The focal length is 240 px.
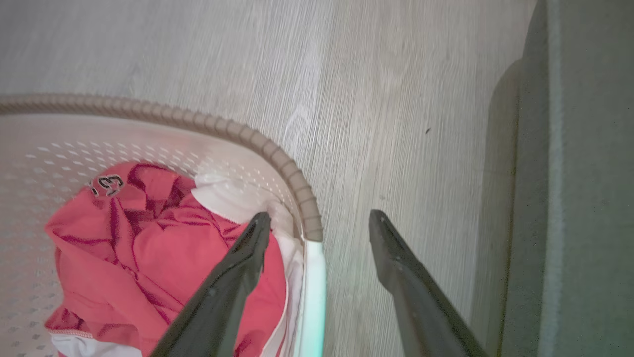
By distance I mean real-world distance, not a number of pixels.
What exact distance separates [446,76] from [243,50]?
285mm

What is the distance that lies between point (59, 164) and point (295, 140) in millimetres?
236

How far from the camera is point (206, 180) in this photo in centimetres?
24.4

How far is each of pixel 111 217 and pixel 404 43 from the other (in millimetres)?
401

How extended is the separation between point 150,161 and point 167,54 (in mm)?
218

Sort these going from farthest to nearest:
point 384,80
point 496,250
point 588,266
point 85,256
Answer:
point 384,80
point 496,250
point 85,256
point 588,266

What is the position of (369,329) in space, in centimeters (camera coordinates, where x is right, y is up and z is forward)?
(5.9, -17.1, 27.0)

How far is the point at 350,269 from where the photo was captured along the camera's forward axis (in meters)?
0.285

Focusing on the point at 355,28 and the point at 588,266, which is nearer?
the point at 588,266

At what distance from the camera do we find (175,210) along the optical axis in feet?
0.819

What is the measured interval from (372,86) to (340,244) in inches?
8.32

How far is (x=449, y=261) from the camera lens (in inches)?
10.98

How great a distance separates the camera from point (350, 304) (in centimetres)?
27.7

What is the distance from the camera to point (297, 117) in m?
0.326

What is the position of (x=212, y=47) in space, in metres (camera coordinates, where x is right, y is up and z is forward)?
(-0.153, 0.189, 0.357)

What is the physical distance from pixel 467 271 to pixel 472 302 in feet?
0.110

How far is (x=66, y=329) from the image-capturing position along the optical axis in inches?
8.80

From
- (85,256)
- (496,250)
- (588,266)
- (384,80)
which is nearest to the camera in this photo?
(588,266)

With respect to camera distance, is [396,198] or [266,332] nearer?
[266,332]

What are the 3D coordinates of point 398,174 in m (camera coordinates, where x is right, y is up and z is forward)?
(0.102, 0.002, 0.303)

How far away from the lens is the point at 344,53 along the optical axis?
13.44 inches

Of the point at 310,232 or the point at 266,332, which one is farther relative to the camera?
the point at 266,332

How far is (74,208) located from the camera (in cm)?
21.1
